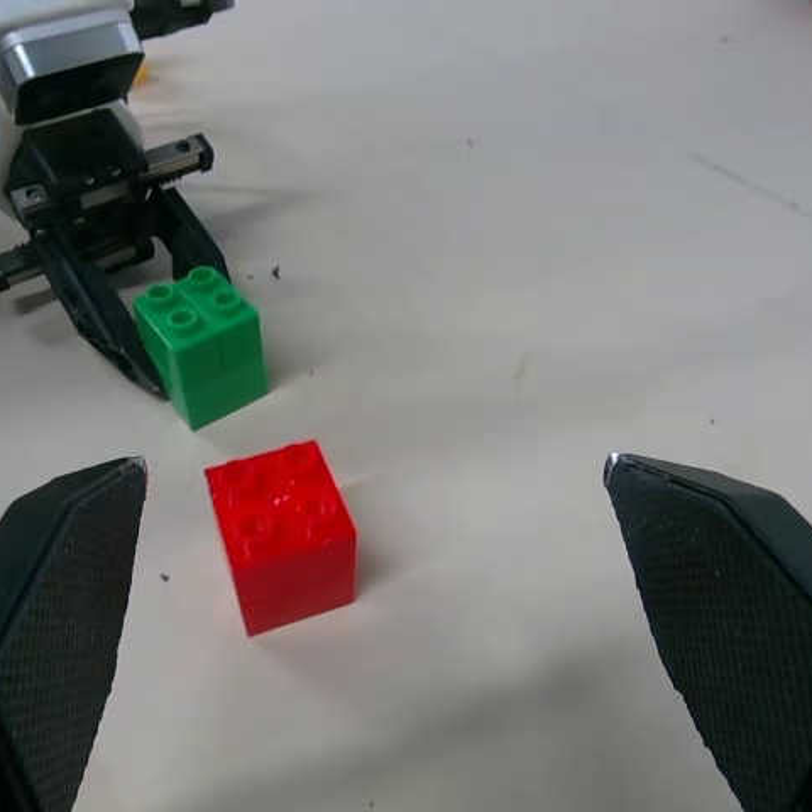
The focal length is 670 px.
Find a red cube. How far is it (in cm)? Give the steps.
Pixel: (281, 515)
Edges: (267, 453), (309, 614)
Span in pixels = sqrt((309 - 267)^2 + (614 - 453)^2) = 166 px
Physical span ≈ 4.3 cm
Distance = focal length * physical span / span in pixels = 670 * 4.3 / 166 = 17.4 cm
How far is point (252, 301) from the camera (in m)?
0.266
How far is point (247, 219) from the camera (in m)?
0.304
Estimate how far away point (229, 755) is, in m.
0.154
